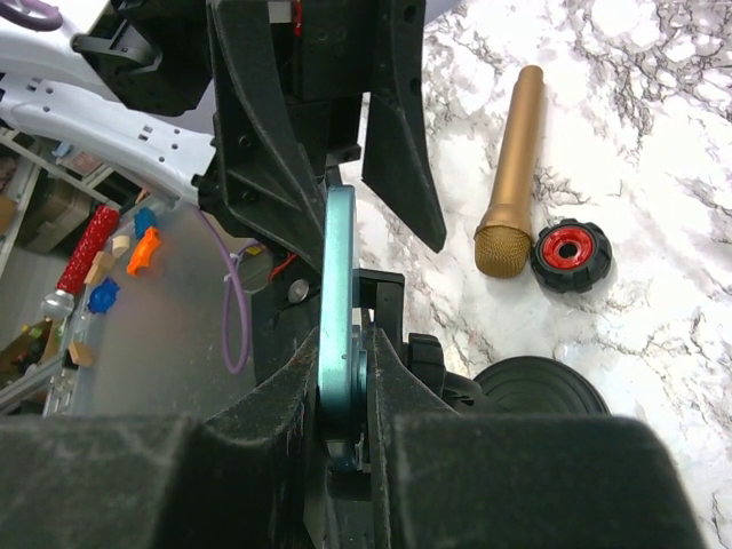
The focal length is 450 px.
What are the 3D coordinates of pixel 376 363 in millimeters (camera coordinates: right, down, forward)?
(2, 21, 107)

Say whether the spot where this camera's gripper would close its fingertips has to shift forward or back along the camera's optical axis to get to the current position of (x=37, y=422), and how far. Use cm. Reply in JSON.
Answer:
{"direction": "back", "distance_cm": 11.4}

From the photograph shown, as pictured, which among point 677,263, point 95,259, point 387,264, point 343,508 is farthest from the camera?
point 95,259

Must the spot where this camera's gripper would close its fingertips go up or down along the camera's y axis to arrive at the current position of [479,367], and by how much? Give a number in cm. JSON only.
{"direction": "down", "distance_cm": 5.6}

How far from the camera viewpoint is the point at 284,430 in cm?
6.7

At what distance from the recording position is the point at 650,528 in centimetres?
2.9

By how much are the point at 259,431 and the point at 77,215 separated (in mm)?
2944

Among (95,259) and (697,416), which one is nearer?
(697,416)

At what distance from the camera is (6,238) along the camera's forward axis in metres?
2.066

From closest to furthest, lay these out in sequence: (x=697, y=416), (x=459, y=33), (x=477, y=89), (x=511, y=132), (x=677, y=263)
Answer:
(x=697, y=416)
(x=677, y=263)
(x=511, y=132)
(x=477, y=89)
(x=459, y=33)

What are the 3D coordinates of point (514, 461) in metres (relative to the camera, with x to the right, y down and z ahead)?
(0.010, 0.013, 0.032)

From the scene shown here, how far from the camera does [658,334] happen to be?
312mm

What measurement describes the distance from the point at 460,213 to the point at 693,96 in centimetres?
21.7

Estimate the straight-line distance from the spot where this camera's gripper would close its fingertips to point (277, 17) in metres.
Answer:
0.136

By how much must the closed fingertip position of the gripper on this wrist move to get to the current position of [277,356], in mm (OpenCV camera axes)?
(-96, 69, 351)

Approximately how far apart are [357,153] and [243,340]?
1.087 feet

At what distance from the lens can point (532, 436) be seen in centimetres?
3.3

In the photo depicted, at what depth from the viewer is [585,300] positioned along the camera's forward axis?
350 mm

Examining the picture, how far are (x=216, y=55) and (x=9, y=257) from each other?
2.867 meters

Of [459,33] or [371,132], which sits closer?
[371,132]

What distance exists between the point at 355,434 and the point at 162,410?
1.804 ft

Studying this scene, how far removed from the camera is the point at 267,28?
0.174 metres

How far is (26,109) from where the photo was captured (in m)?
0.405

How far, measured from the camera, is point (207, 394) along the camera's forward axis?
0.534 meters

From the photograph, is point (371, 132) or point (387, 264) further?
point (387, 264)

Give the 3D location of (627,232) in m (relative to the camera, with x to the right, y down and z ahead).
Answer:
(0.206, -0.035, 0.355)

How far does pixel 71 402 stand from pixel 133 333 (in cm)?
15.3
